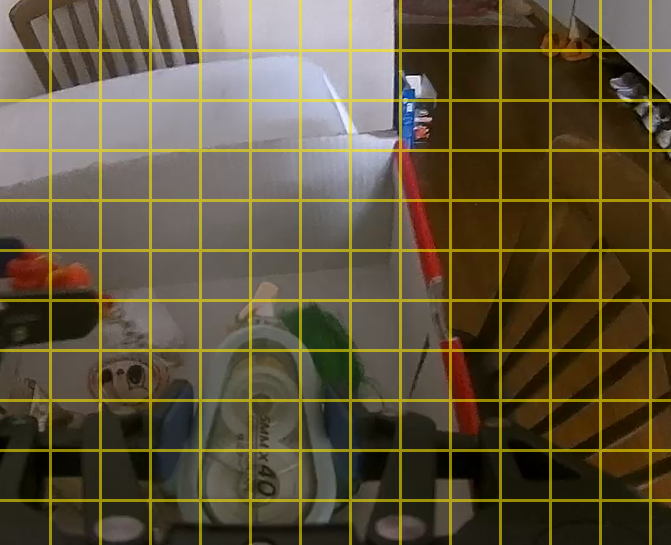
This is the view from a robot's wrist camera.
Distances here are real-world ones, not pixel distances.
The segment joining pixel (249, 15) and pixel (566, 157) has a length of 40.2 in.
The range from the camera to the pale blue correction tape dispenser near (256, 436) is 4.8 in.
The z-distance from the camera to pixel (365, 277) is 12.8 in.
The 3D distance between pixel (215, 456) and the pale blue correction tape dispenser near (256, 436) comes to 0.5 in.
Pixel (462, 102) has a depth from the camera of 71.0 in.
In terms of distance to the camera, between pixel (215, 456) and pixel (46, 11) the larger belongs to pixel (46, 11).
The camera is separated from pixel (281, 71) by 19.8 in.
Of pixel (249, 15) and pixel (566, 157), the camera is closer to pixel (566, 157).
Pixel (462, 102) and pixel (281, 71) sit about 58.8 in from each other.
